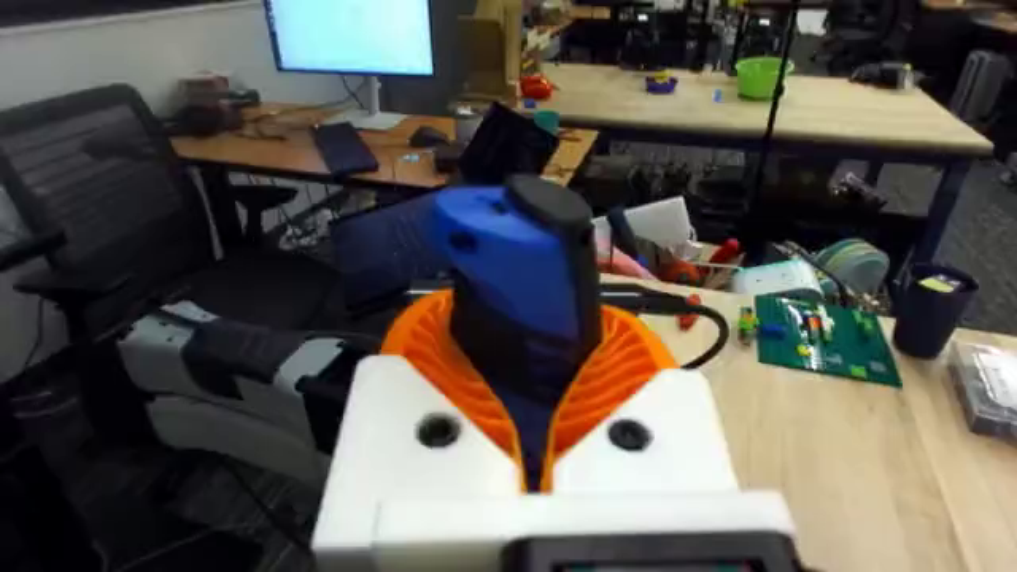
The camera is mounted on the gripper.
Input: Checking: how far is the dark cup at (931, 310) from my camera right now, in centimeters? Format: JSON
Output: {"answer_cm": 70.4}
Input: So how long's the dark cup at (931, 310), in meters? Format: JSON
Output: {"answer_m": 0.121}
